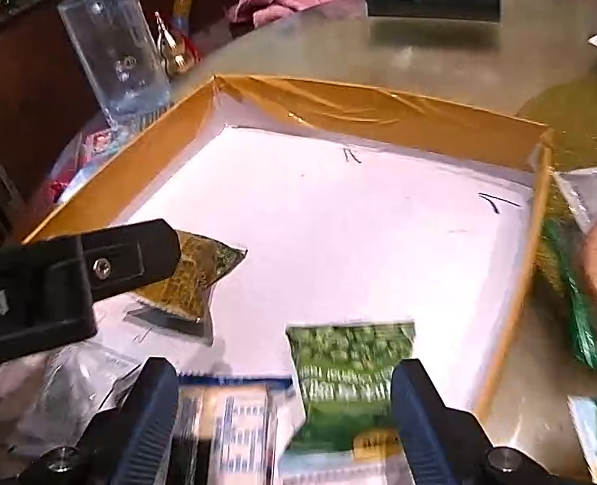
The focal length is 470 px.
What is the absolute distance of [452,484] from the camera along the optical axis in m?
0.07

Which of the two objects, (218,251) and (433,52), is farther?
(433,52)

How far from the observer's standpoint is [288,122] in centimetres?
30.6

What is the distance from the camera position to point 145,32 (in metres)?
0.43

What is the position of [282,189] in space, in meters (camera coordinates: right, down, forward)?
(-0.009, -0.031, 0.276)

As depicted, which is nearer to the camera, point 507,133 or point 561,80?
point 507,133

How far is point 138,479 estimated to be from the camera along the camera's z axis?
84 millimetres

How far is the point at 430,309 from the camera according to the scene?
20.2 cm

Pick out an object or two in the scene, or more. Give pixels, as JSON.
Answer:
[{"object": "tray", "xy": [515, 279]}]

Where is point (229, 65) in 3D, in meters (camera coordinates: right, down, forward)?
(-0.073, -0.189, 0.476)

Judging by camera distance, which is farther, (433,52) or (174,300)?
(433,52)

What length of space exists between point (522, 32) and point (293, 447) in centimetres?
48.2

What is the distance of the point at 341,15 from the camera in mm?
543

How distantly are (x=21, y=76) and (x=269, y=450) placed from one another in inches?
47.07

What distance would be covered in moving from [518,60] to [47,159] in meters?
1.15

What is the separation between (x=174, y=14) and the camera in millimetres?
1145

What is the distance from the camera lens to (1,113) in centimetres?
99.7

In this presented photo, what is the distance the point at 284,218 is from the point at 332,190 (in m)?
0.03
